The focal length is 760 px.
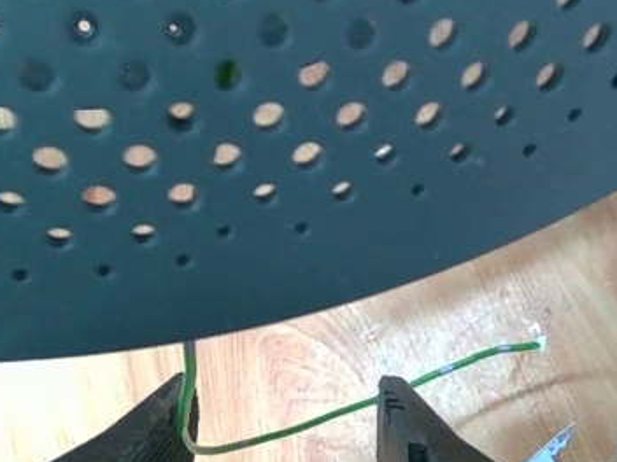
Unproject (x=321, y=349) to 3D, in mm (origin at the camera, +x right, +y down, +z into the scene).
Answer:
(4, 32, 203)

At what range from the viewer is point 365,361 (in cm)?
19.6

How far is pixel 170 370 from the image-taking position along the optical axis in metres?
0.225

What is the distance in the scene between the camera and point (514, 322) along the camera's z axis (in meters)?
0.180

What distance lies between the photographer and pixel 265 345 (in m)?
0.211

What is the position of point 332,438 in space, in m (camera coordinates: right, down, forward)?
(0.006, 0.055, 0.194)

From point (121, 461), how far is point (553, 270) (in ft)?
0.387

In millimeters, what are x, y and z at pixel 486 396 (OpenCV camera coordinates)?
(43, 40, 178)

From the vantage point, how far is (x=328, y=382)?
19.9 cm

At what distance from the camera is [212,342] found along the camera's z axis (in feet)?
0.720

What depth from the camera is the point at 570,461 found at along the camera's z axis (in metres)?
0.165

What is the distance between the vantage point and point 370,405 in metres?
0.192

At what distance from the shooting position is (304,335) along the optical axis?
20.6 cm
